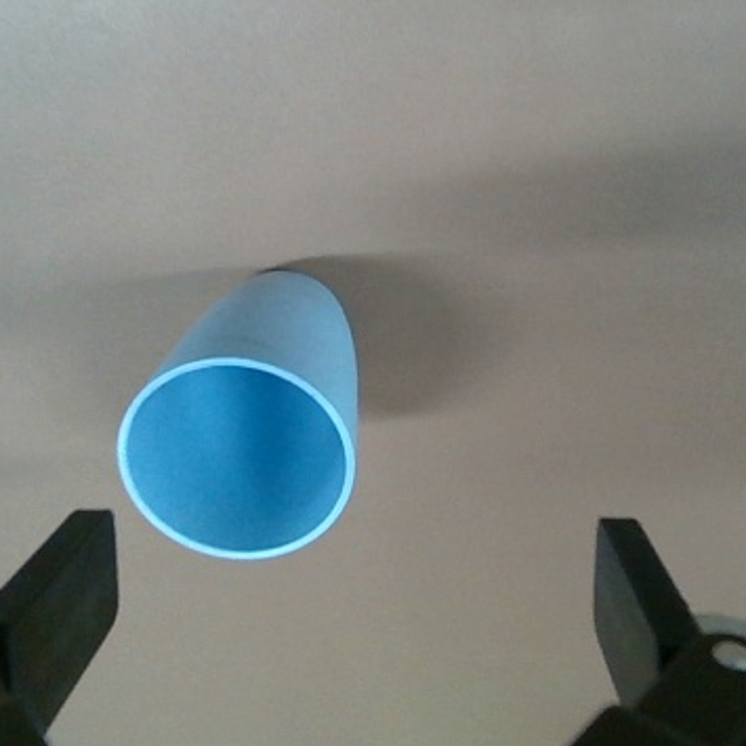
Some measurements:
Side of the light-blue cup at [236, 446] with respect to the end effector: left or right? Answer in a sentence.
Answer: Relative to my fingers, the light-blue cup at [236, 446] is on my left.
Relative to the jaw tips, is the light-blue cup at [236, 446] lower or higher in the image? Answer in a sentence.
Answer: The light-blue cup at [236, 446] is higher in the image.
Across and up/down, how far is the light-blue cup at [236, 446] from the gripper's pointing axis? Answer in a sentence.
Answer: Aligning the claw with the light-blue cup at [236, 446] in the gripper's own frame takes 5.9 centimeters left and 2.9 centimeters down.
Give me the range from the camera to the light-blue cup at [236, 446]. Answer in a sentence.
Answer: Along the camera's viewing axis, the light-blue cup at [236, 446] is 32.8 centimeters out.
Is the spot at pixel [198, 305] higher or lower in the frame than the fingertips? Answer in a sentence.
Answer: The spot at pixel [198, 305] is higher in the frame.
